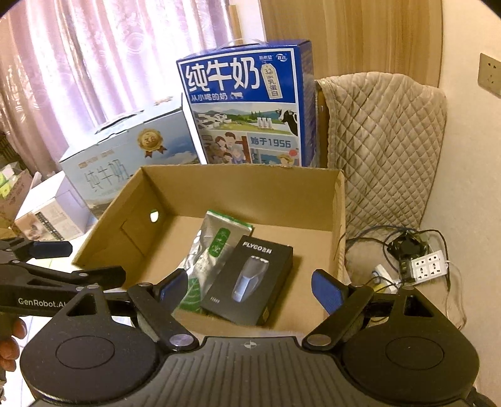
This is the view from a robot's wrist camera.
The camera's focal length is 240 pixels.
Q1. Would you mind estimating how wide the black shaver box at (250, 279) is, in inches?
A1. 3.2in

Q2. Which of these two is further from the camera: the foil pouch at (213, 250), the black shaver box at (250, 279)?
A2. the foil pouch

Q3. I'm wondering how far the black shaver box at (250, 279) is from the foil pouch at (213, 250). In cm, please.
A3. 7.6cm

